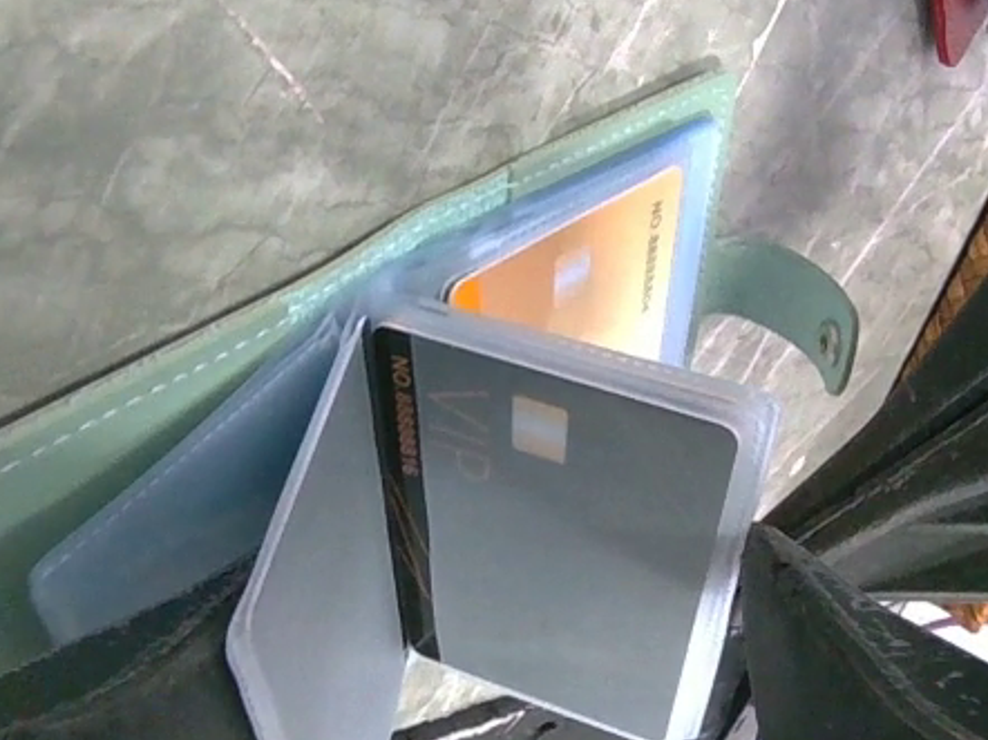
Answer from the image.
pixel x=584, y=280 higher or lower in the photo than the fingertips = Higher.
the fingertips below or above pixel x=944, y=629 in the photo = Above.
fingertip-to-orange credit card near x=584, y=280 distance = 0.051 m.
